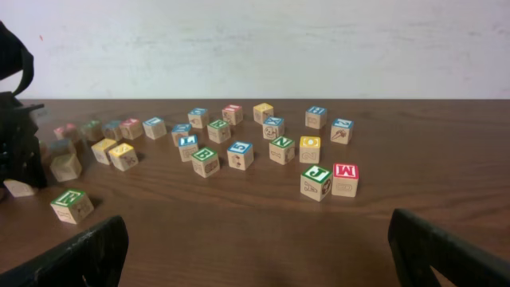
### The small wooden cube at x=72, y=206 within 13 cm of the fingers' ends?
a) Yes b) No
b

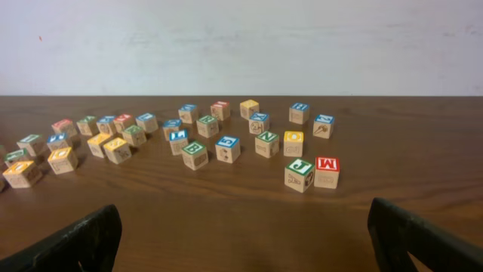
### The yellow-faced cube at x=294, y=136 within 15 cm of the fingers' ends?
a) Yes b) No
b

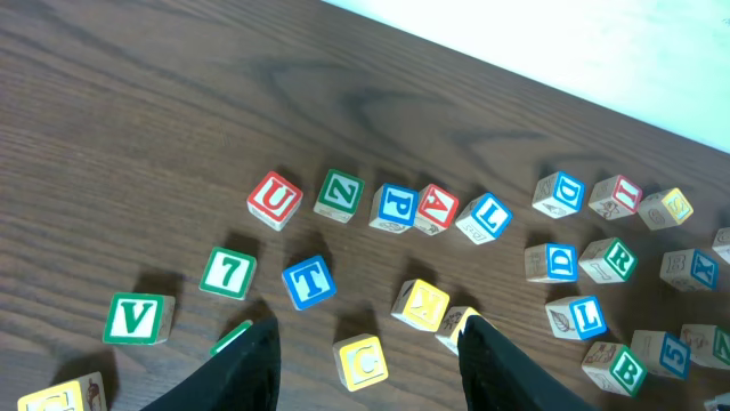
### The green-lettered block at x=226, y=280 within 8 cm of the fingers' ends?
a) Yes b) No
b

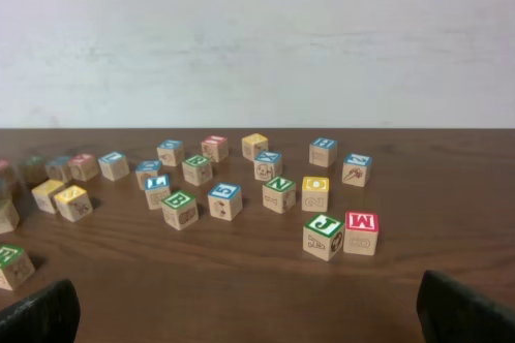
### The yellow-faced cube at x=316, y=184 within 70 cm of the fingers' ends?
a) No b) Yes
b

